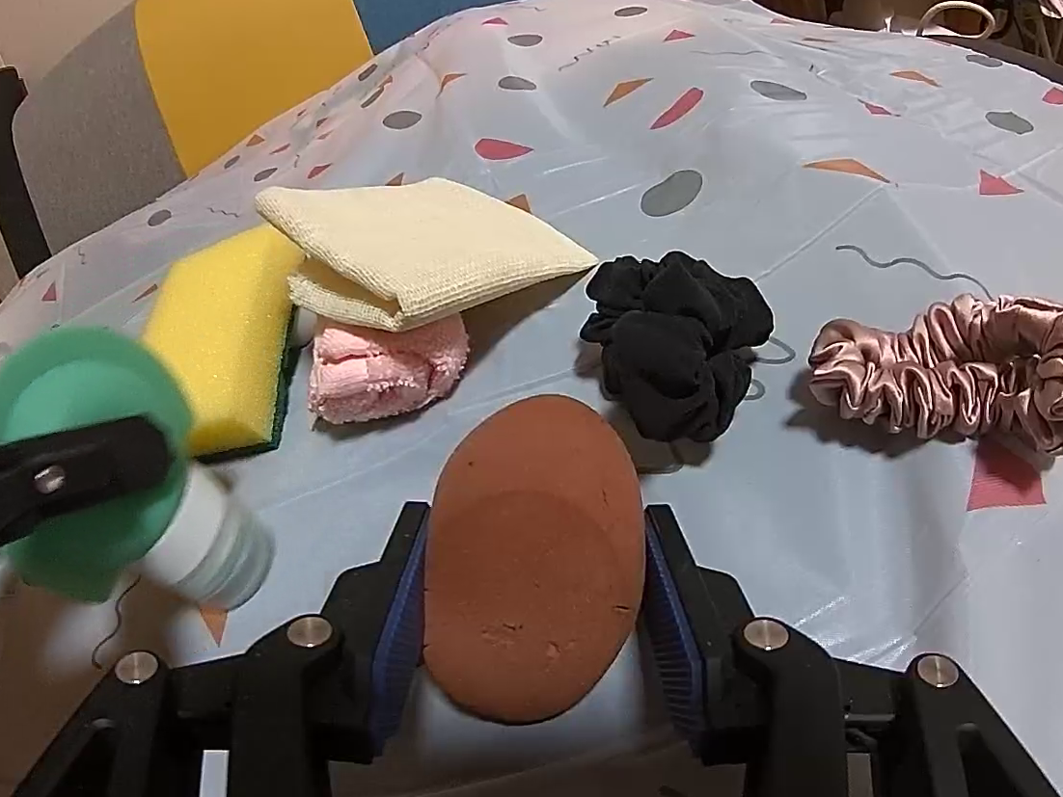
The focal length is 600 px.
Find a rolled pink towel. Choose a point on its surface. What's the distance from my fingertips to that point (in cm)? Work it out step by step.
Where the fingertips would meet: pixel (539, 527), depth ≈ 12.9 cm
Rolled pink towel: pixel (385, 371), depth ≈ 17.3 cm
Ahead = object depth − fingertip depth = 17.3 − 12.9 = 4.4 cm
Right of the fingertips ≈ -4.5 cm
Down from the fingertips ≈ -3.4 cm
Straight-line distance = √(ahead² + right² + down²) = √(4.4² + (-4.5)² + (-3.4)²) = 7.2 cm
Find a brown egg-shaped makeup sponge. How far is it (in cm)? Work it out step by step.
Location: (533, 559)
Opposite edges: (426, 554), (644, 565)
Span in the image = √((644 − 426)² + (565 − 554)²) = 218 px
Real span ≈ 3.9 cm
Distance from the camera = focal length × real span / span in the image = 600 × 3.9 / 218 = 10.7 cm
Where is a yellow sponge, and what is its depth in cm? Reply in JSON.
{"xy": [220, 319], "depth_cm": 20.6}
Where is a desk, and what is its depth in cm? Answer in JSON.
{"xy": [876, 559], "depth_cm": 10.6}
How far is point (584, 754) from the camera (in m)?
0.095
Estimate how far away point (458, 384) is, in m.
0.198
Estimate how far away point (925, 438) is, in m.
0.119
